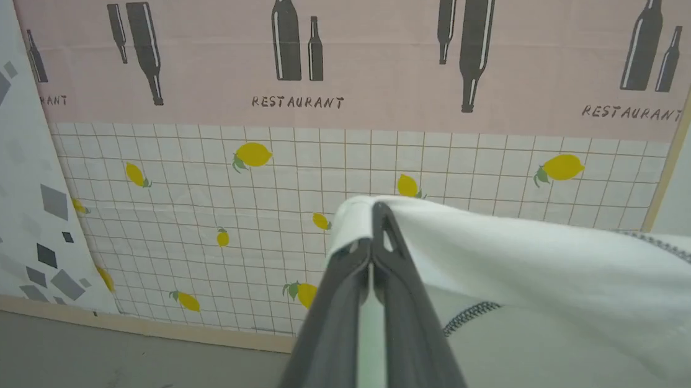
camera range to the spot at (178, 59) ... 56.5 cm.
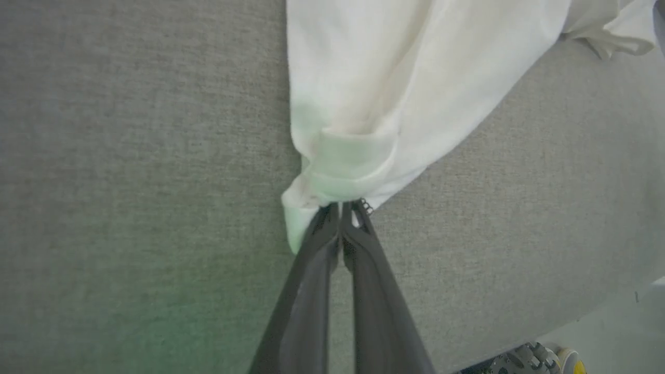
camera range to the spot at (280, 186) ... 10.1 cm.
